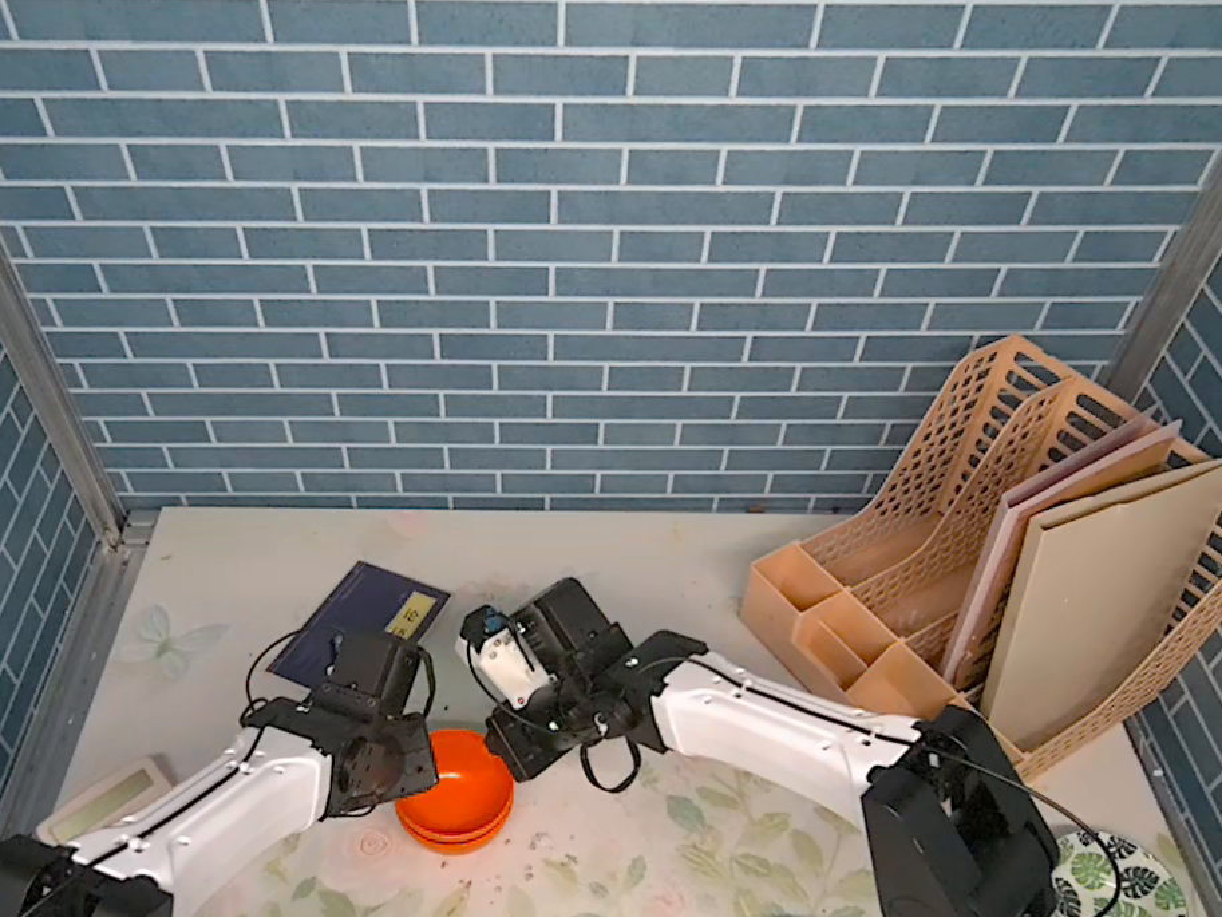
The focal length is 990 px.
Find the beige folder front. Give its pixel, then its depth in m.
(1100, 578), 0.965 m
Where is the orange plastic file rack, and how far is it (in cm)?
(871, 601), 110.2 cm
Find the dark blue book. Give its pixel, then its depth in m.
(367, 597), 1.144 m
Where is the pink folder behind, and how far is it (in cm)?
(971, 648), 94.0 cm
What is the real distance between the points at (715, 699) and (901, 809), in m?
0.15
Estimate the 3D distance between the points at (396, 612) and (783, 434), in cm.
50.6
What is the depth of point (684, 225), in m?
0.97
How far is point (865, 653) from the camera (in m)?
1.02
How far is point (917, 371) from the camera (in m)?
1.11
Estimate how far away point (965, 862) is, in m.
0.54
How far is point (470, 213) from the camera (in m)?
0.96
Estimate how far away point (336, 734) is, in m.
0.65
